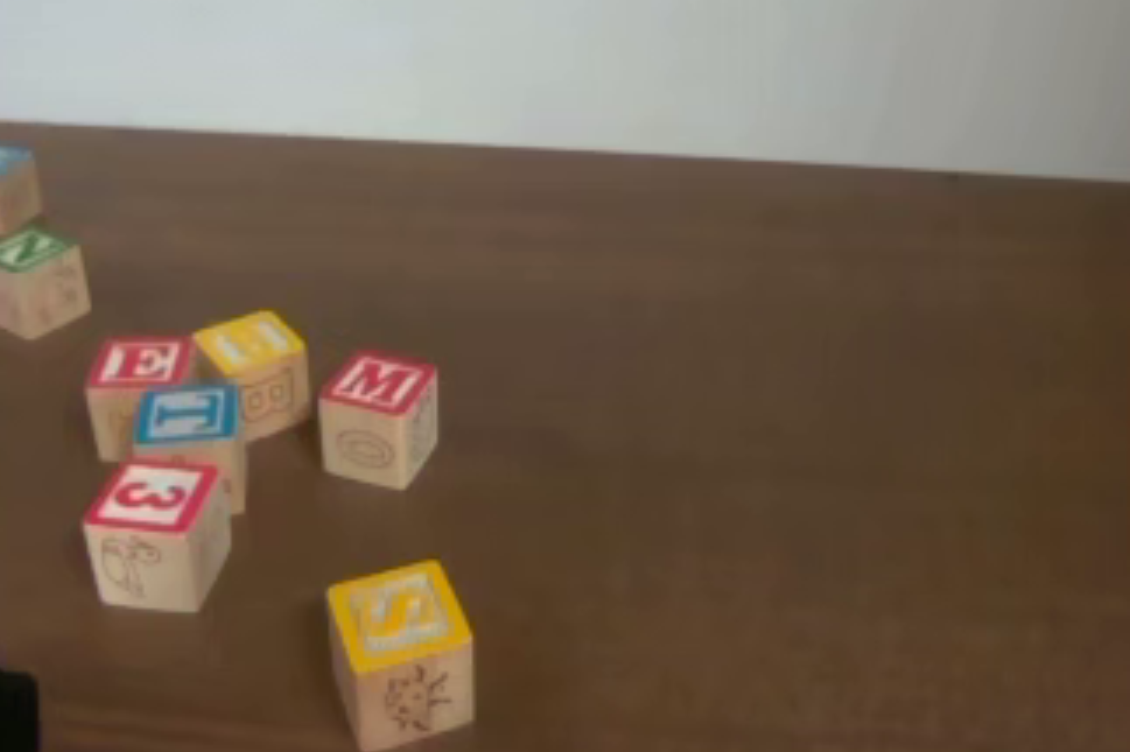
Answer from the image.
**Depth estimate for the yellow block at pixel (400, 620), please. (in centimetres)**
28.4 cm

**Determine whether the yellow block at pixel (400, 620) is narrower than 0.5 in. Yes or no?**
no

